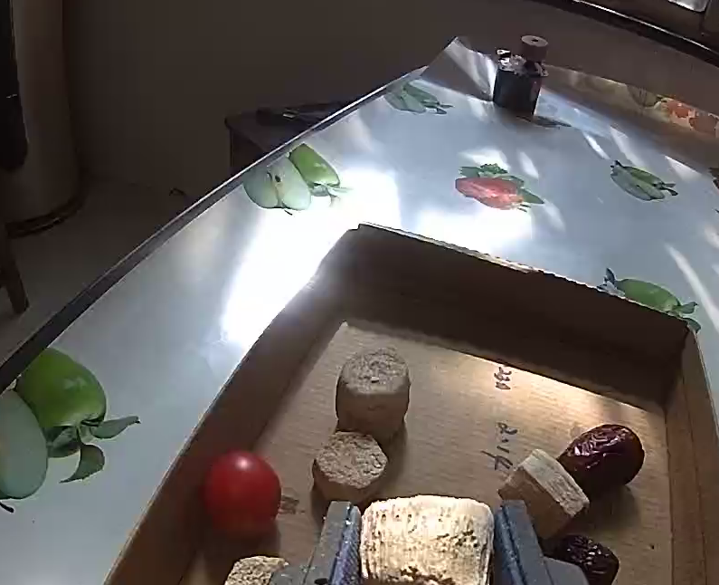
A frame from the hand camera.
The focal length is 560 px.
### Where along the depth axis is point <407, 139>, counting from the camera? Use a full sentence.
The range from the camera to point <407, 139> is 0.518 m.

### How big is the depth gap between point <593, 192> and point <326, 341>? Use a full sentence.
The extra depth of point <593, 192> over point <326, 341> is 0.194 m.

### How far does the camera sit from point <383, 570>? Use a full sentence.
The depth at point <383, 570> is 0.107 m.

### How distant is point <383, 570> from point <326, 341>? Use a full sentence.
A string stretched from point <326, 341> to point <383, 570> would measure 0.186 m.

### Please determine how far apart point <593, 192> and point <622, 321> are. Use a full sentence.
A straight line from point <593, 192> to point <622, 321> would be 0.237 m long.

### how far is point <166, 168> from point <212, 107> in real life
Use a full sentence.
The direct distance between point <212, 107> and point <166, 168> works out to 0.317 m.

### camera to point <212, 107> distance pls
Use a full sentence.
Along the camera's viewing axis, point <212, 107> is 1.627 m out.

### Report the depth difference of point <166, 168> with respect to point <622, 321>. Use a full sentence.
Along the optical axis, point <166, 168> is offset behind point <622, 321> by 1.537 m.

